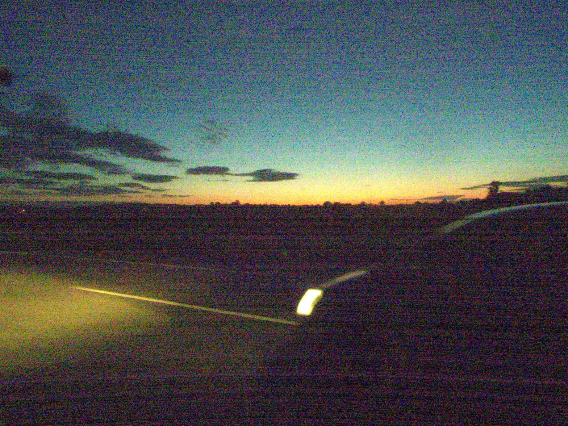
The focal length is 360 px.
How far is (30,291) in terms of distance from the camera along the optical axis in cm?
752

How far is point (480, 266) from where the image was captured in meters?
2.90

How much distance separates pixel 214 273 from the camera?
33.3 ft

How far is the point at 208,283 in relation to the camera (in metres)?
8.53

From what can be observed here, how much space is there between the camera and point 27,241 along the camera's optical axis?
25656 mm

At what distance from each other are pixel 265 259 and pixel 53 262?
7769mm

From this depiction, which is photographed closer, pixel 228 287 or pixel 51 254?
pixel 228 287

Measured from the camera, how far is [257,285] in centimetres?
822

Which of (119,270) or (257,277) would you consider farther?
(119,270)

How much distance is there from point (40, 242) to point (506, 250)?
95.0 feet

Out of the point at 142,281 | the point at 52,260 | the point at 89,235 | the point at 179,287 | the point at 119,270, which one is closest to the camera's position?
the point at 179,287

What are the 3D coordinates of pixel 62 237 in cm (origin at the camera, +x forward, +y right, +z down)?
(2389, -1523, 161)

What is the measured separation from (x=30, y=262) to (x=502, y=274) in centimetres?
1488

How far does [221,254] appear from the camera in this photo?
15.5m

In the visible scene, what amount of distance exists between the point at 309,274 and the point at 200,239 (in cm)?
900

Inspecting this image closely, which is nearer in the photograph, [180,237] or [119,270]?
[119,270]

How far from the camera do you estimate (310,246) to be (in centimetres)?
1549

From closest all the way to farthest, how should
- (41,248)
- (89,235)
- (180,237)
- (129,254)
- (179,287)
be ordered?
1. (179,287)
2. (129,254)
3. (180,237)
4. (41,248)
5. (89,235)

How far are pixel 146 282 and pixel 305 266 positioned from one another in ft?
16.5

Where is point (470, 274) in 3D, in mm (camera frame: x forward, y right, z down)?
(2880, 1479, 474)

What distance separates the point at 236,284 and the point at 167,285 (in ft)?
5.23

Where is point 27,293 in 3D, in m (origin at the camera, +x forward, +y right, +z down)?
(7.29, -5.41, 1.64)

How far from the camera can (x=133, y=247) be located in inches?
769
